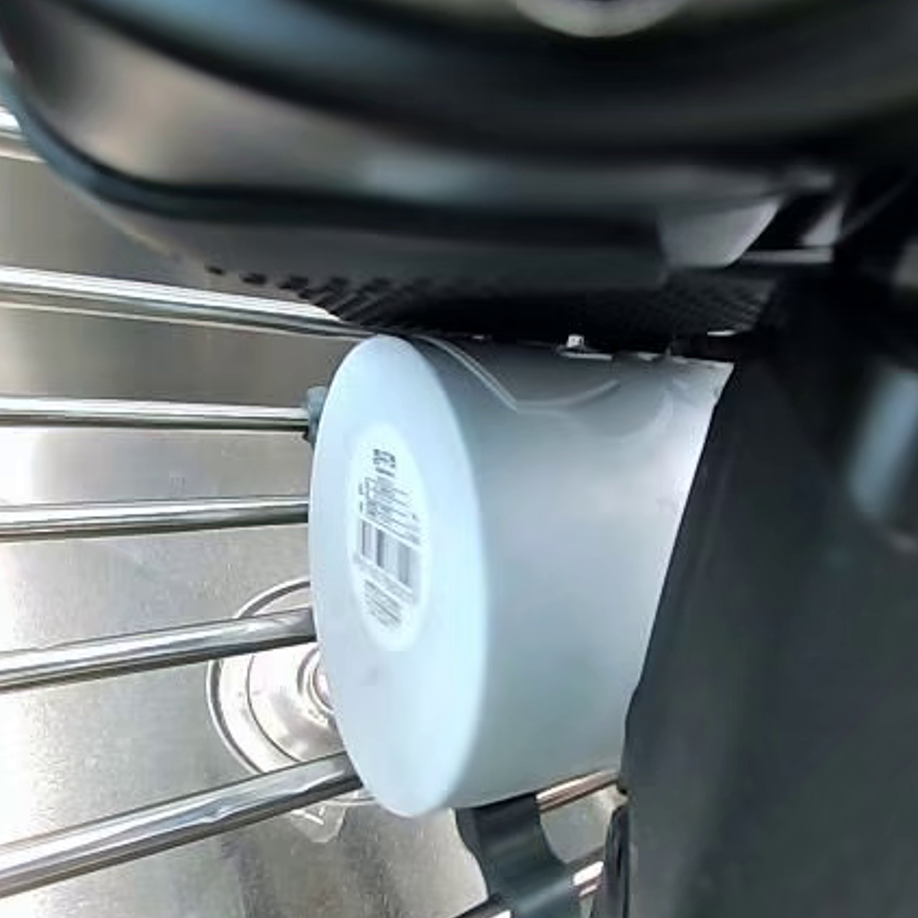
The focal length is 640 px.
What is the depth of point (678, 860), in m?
0.063
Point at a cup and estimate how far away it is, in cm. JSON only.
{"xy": [517, 610], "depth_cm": 7.4}
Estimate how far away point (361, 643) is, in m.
0.094
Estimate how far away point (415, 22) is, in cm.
4.0
